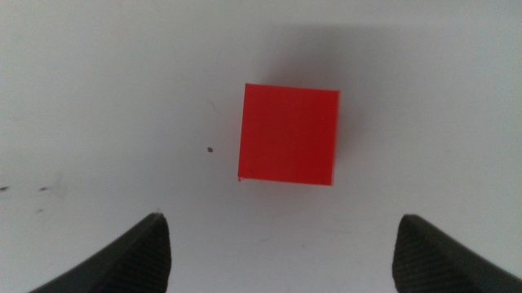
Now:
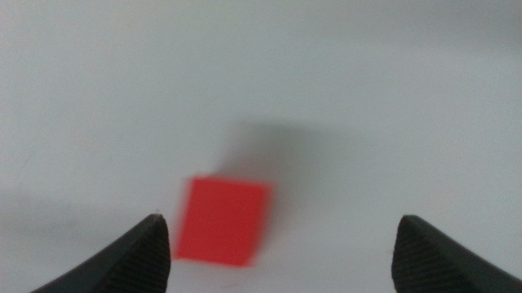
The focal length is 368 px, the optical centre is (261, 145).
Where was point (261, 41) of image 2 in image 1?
out of view
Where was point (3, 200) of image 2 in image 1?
out of view
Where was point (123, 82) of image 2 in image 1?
out of view
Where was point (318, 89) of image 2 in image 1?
out of view
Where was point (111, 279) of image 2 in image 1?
on the gripper
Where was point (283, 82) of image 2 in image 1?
out of view
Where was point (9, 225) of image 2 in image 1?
out of view
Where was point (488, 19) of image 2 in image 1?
out of view
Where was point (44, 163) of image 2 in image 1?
out of view
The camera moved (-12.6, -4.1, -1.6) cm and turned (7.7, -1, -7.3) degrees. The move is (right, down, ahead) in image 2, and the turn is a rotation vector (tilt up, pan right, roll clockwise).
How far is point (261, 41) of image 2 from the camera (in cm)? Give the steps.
Match in image 1: out of view, so can't triangulate
Depth: about 27.7 cm
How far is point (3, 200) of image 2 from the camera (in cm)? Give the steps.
Match in image 1: out of view, so can't triangulate
Depth: about 27.8 cm
